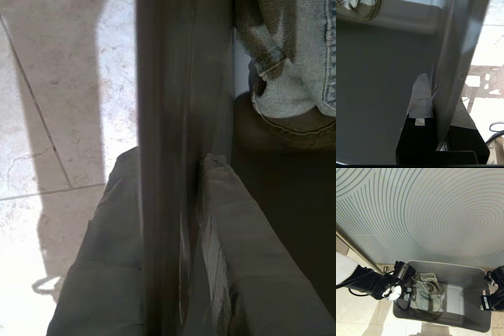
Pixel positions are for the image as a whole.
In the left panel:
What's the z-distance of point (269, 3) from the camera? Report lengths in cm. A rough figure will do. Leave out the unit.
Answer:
23
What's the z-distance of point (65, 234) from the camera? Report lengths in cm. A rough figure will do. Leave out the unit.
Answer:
56
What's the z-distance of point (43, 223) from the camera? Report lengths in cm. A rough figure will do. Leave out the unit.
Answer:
55
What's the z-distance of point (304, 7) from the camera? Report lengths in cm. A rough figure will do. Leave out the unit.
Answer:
22
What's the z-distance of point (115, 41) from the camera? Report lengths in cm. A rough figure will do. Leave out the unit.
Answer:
42
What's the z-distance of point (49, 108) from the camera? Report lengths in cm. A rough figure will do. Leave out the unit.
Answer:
46
